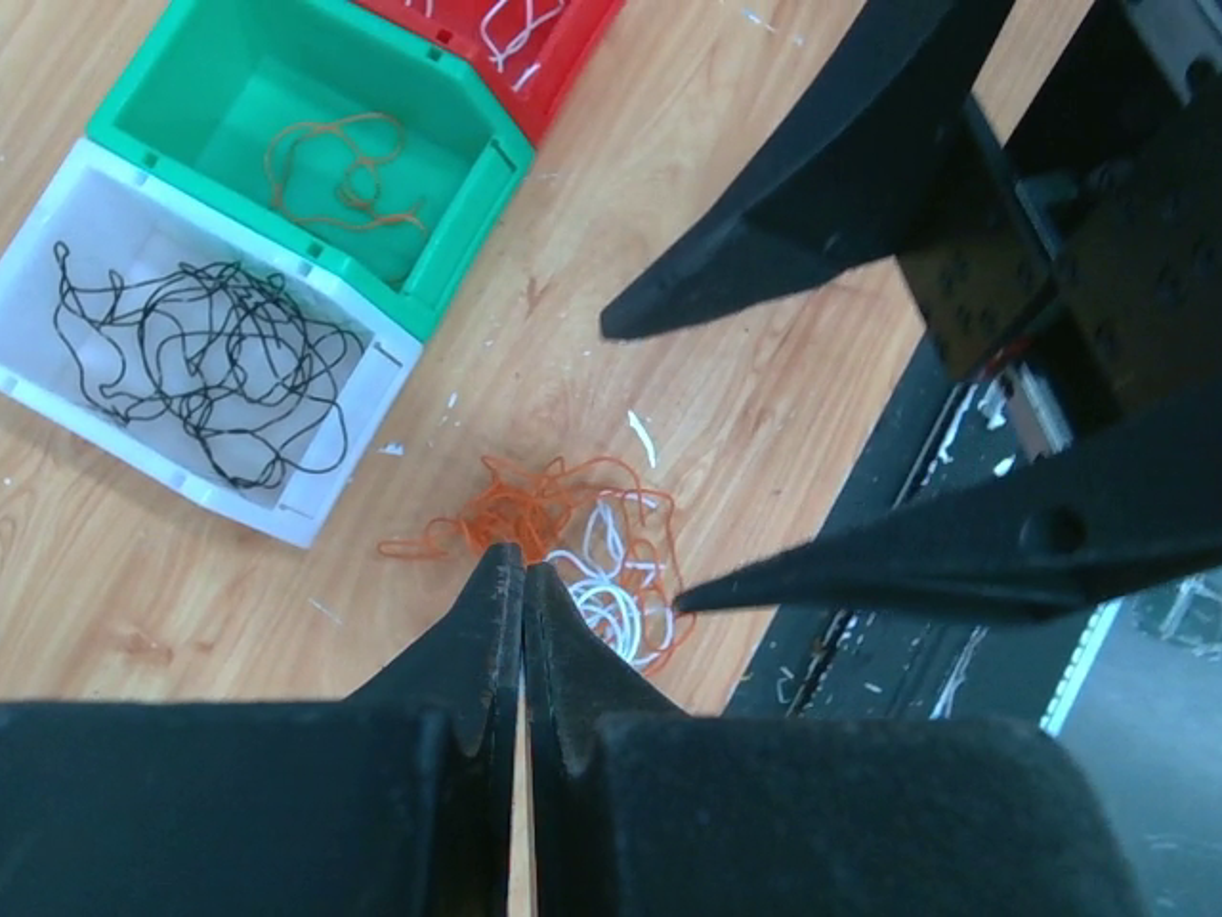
1. How wide is the white bin near (132, 228), so I know how far to open the claw?
Roughly 120 mm
2. From end to end, how long is the white bin near (132, 228)?
Roughly 186 mm
3. Between the red tray near (531, 81) and the white bin near (132, 228), how far is it?
Roughly 221 mm
